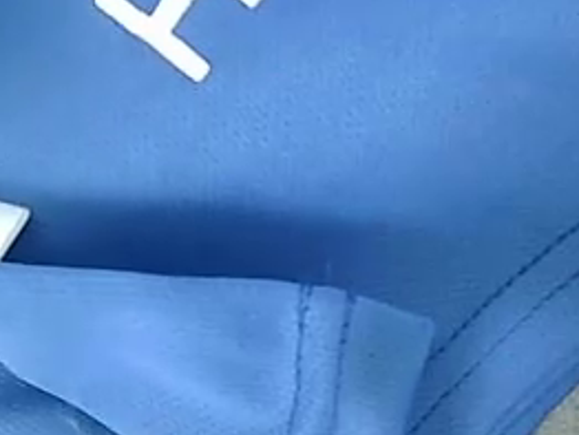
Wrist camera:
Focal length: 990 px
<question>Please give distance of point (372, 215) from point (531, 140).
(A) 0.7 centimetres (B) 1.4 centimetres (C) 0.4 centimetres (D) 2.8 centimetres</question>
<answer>D</answer>
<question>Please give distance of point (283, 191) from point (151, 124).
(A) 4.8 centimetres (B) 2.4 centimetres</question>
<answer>B</answer>
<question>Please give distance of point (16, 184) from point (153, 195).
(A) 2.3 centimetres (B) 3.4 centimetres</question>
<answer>A</answer>
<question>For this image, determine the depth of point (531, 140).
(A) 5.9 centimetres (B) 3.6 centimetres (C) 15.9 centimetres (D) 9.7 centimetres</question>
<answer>C</answer>
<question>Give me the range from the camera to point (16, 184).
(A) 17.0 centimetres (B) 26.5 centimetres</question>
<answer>A</answer>
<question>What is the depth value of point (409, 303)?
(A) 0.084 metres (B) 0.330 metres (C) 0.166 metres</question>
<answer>C</answer>
